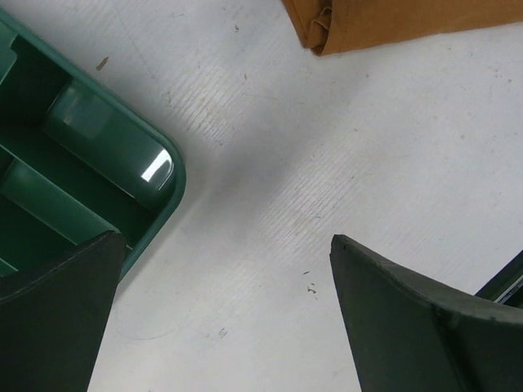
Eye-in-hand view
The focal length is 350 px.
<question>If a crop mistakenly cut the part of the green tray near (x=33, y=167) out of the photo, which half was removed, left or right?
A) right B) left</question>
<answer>B)</answer>
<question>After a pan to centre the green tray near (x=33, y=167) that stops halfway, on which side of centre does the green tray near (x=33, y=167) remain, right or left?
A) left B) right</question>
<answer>A)</answer>
